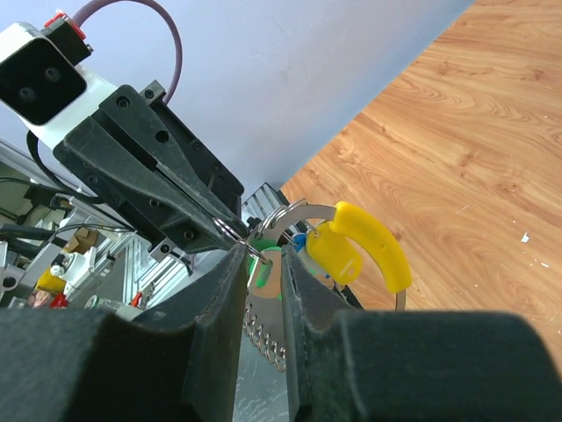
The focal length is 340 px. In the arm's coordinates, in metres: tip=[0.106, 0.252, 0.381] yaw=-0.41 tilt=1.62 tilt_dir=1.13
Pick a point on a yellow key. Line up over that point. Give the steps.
Yellow key: pixel (328, 248)
Where the gripper would land: (483, 418)
Gap right in the picture ≈ 0.014 m (as if seen from straight overhead; perspective puts the point's pixel left of the landing spot)
Gap up in the picture ≈ 0.017 m
Picture right, in the arm's axes = (cos(yaw), sin(yaw)) = (cos(-0.41), sin(-0.41)) = (0.917, -0.399)
Picture up, in the arm's axes = (-sin(yaw), cos(yaw)) = (0.399, 0.917)
Move = gap right × picture right + gap up × picture up = 0.014 × (0.917, -0.399) + 0.017 × (0.399, 0.917) = (0.020, 0.010) m
Target = tip + move = (0.106, 0.252) + (0.020, 0.010) = (0.126, 0.262) m
Distance to move = √(0.020² + 0.010²) = 0.022 m
Lined up before moving (within 0.02 m)? 0.022 ≥ 0.02, so no
